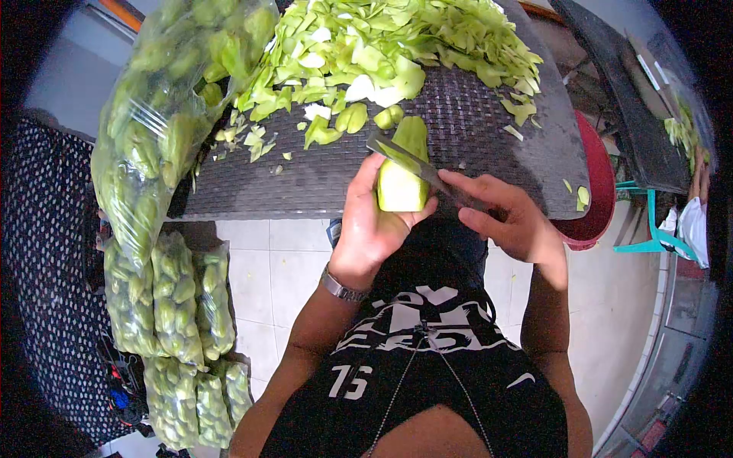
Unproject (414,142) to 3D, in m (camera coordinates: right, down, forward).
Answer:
(0.058, -0.100, 0.262)

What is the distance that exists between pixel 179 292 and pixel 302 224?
0.68 meters

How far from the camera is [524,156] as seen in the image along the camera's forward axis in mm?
321

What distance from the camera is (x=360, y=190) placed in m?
0.27

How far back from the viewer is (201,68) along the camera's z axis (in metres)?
0.26

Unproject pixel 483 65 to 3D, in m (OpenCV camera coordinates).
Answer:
(0.218, -0.299, 0.319)

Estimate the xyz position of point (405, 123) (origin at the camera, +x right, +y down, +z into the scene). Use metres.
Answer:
(0.053, -0.136, 0.284)

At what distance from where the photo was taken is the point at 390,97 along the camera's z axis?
354 millimetres

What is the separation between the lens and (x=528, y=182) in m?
0.32

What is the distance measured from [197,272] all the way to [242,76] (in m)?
0.95

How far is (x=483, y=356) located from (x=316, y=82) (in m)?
0.50

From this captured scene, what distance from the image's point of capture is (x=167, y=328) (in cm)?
66.7

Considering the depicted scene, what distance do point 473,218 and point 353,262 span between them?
0.482ft

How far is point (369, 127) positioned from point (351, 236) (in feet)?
0.65

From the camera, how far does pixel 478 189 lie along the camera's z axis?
23.5 centimetres

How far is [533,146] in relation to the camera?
318 millimetres

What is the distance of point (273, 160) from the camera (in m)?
0.38

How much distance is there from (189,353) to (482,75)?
1.35m
